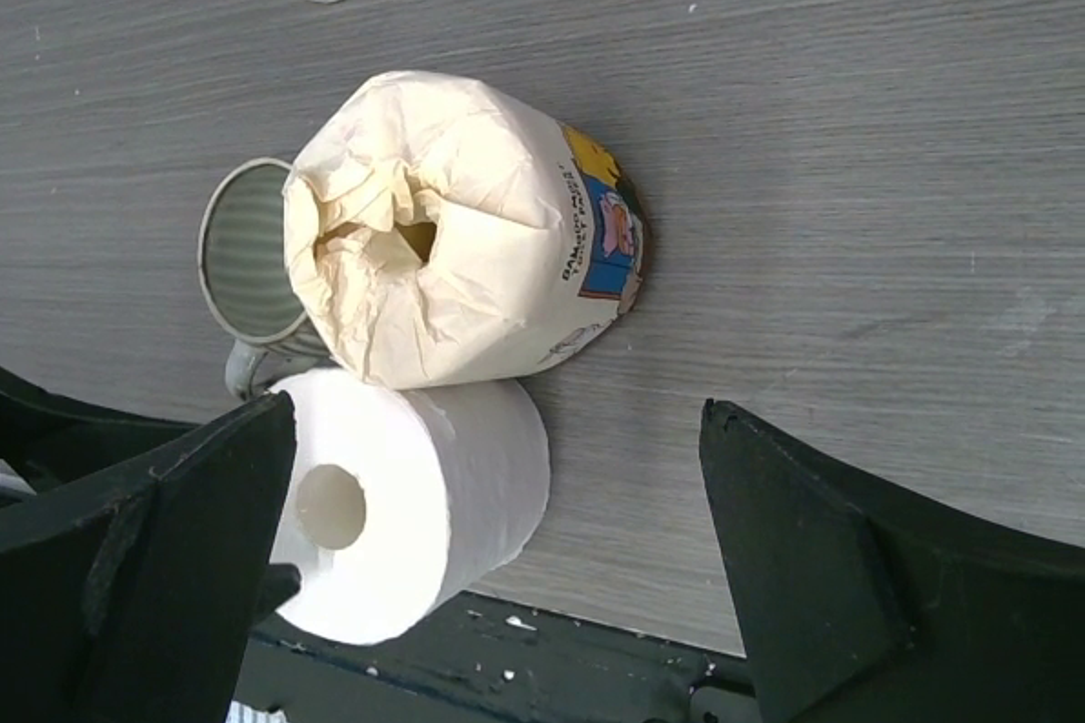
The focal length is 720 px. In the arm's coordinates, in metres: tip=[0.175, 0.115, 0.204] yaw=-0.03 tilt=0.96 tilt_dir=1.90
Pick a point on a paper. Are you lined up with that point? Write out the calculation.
Paper: at (463, 235)
Going straight down, the gripper lands at: (687, 370)
Gap right in the picture: about -0.047 m
Gap up in the picture: about 0.048 m
Picture right, in the arm's axes = (cos(yaw), sin(yaw)) = (cos(-0.03), sin(-0.03)) = (1.000, -0.030)
Picture up, in the arm's axes = (-sin(yaw), cos(yaw)) = (0.030, 1.000)
Move = gap right * picture right + gap up * picture up = -0.047 * (1.000, -0.030) + 0.048 * (0.030, 1.000) = (-0.046, 0.049) m
New position = tip + move = (0.175, 0.115) + (-0.046, 0.049) = (0.129, 0.164) m
Distance to move = sqrt((-0.046)^2 + 0.049^2) = 0.067 m
Lined up (within 0.02 m)? 0.067 >= 0.02, so no
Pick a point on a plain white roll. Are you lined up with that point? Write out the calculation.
Plain white roll: at (419, 490)
Going straight down, the gripper lands at: (687, 370)
Gap right in the picture: about -0.077 m
Gap up in the picture: about -0.043 m
Picture right, in the arm's axes = (cos(yaw), sin(yaw)) = (cos(-0.03), sin(-0.03)) = (1.000, -0.030)
Picture up, in the arm's axes = (-sin(yaw), cos(yaw)) = (0.030, 1.000)
Move = gap right * picture right + gap up * picture up = -0.077 * (1.000, -0.030) + (-0.043) * (0.030, 1.000) = (-0.078, -0.041) m
New position = tip + move = (0.175, 0.115) + (-0.078, -0.041) = (0.097, 0.074) m
Distance to move = sqrt((-0.078)^2 + (-0.041)^2) = 0.088 m
Lined up (within 0.02 m)? 0.088 >= 0.02, so no
